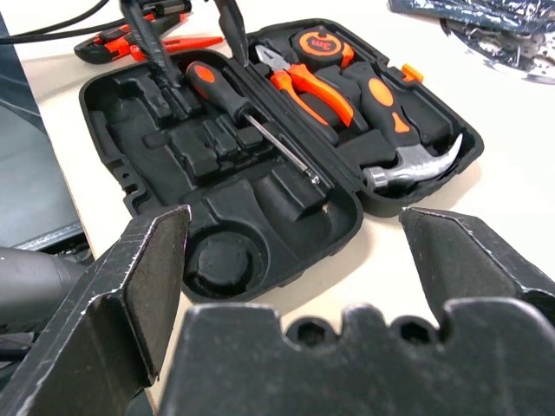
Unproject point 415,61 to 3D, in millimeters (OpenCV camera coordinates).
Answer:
(160, -164, 390)

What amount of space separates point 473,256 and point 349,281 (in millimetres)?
170

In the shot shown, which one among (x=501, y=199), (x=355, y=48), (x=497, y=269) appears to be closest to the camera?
(x=497, y=269)

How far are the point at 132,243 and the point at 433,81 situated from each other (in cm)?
38.7

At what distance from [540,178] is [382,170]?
142 mm

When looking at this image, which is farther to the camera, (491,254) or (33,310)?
(33,310)

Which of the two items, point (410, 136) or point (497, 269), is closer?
point (497, 269)

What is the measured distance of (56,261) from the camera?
1.505 ft

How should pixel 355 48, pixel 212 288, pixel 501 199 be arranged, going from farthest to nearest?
1. pixel 355 48
2. pixel 501 199
3. pixel 212 288

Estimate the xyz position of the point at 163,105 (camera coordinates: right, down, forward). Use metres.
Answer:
(-0.095, -0.086, 0.294)

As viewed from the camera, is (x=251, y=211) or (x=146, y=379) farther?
(x=251, y=211)

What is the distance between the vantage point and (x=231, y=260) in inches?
8.72

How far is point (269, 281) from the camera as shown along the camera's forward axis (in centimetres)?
20.4

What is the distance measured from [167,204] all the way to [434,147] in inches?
8.98

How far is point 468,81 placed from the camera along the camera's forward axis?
374 mm

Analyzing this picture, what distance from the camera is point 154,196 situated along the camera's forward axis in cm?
24.0

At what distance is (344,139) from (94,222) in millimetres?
206

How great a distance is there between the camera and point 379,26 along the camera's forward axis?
432mm

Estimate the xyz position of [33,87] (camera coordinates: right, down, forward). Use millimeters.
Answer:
(-228, -113, 324)

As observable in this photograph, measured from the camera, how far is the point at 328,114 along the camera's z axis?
307mm

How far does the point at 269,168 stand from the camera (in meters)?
0.276

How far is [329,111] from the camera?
311 millimetres

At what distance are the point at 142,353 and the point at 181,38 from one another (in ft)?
1.302
